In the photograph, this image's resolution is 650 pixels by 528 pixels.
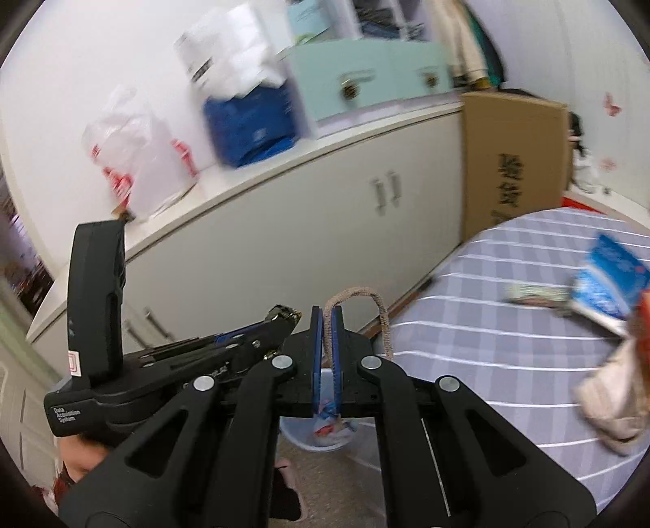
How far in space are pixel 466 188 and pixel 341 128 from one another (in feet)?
2.146

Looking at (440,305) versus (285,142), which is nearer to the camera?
(440,305)

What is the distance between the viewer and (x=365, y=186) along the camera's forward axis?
0.686 meters

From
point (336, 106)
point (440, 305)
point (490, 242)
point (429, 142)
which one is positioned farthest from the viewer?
point (429, 142)

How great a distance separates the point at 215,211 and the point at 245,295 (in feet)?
0.758

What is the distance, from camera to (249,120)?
57.6 centimetres

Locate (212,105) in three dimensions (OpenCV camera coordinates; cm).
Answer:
(-31.5, -40.2, 56.3)

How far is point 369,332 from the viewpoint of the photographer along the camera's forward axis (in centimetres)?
100.2

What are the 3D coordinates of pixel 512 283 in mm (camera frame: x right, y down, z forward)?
(194, 35, 206)

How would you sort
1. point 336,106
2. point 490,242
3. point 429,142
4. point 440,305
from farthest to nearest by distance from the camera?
point 429,142 → point 336,106 → point 490,242 → point 440,305

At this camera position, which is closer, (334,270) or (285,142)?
(285,142)

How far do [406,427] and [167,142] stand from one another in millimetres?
704

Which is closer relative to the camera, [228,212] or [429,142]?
[228,212]

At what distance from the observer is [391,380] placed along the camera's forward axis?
0.069 m

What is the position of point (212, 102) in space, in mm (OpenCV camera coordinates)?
(-318, -413, 562)

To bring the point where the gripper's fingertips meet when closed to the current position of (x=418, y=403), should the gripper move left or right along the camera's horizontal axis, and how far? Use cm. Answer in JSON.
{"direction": "right", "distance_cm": 2.7}

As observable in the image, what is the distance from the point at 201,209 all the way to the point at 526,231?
0.570 m

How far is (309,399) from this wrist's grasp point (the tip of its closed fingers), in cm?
6.5

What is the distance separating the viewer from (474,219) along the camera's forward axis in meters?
1.021

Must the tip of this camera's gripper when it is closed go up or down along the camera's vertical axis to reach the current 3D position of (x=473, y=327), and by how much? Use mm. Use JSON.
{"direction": "down", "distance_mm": 32}

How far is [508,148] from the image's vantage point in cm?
69.9

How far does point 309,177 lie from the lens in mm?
583

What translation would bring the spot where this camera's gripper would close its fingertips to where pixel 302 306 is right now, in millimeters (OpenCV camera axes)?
(-70, 131, 603)

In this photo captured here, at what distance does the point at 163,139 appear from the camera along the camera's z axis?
19.43 inches

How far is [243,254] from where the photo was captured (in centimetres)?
56.2

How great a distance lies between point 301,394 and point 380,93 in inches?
33.96

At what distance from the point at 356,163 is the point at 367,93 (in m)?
0.270
